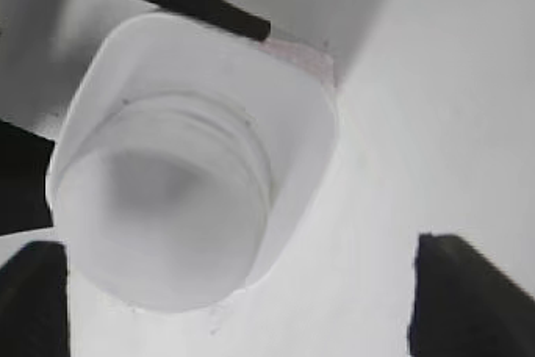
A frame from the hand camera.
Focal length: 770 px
<question>Distance from the jaw tips to the cap located at (166,215) along the approach axis?</question>
<answer>1 cm</answer>
<question>The cap located at (166,215) sits on which side of the fingers, left or right?</question>
<answer>left</answer>
